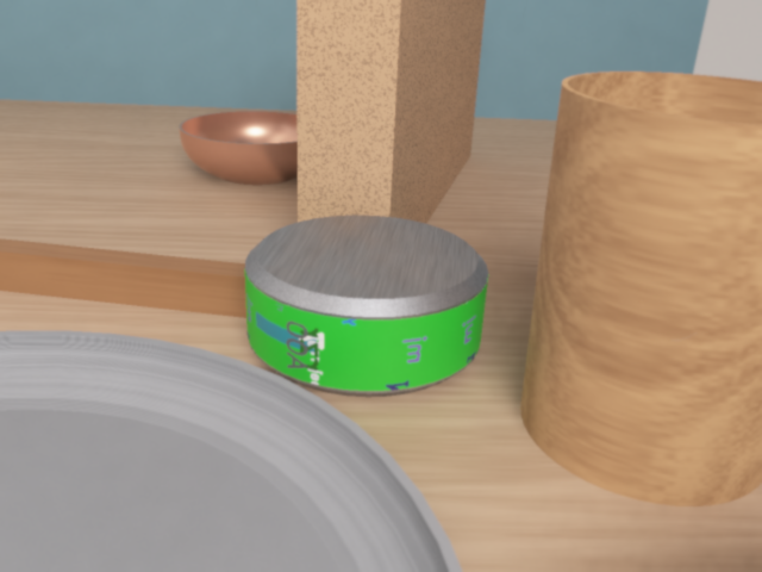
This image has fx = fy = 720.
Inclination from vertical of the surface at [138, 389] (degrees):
61°
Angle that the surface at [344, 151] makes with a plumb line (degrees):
0°
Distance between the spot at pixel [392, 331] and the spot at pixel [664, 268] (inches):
3.3 inches
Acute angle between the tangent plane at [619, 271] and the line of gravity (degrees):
1°
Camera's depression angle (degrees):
25°
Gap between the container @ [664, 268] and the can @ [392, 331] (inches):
0.8 inches
